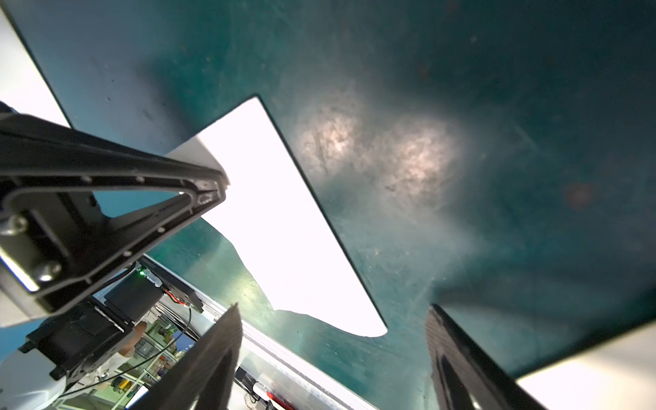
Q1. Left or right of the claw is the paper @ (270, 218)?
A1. left

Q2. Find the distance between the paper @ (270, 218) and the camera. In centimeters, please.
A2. about 12.5 cm

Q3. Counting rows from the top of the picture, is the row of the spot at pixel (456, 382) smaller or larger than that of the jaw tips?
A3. larger

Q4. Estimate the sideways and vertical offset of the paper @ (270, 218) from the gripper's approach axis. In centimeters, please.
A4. 3.3 cm to the left and 2.0 cm up

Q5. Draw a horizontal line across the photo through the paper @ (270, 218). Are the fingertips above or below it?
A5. below

